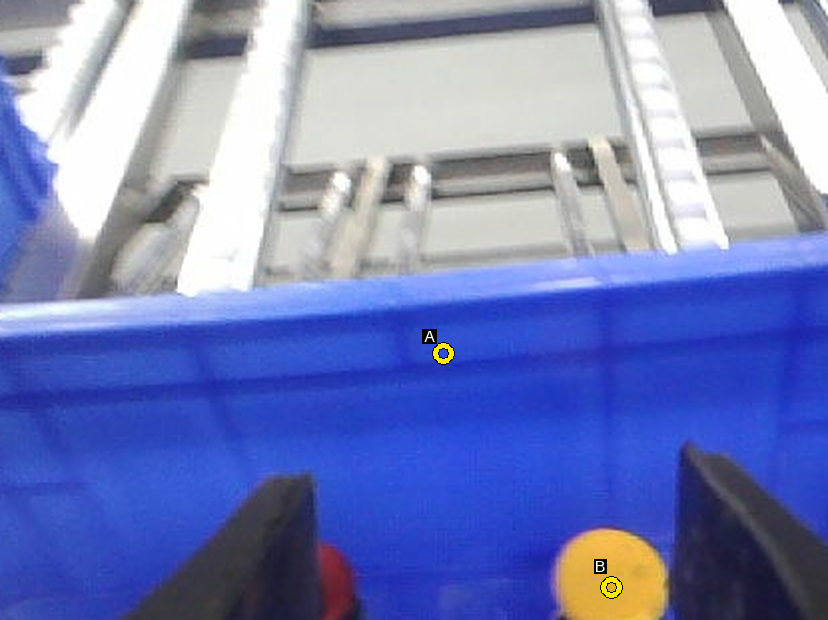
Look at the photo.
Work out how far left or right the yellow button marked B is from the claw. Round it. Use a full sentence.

Taken left-right from the claw, the yellow button marked B is located 4 cm right.

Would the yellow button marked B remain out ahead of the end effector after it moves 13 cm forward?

Yes.

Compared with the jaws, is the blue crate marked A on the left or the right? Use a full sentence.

With respect to the fingers, the blue crate marked A is located on the left.

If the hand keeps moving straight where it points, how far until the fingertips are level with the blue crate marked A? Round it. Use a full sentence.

Looking down the gripper's axis, the fingertips are behind the blue crate marked A by 21 cm.

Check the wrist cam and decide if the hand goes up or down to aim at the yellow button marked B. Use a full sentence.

To face the yellow button marked B head-on, the arm should shift in its camera frame down.

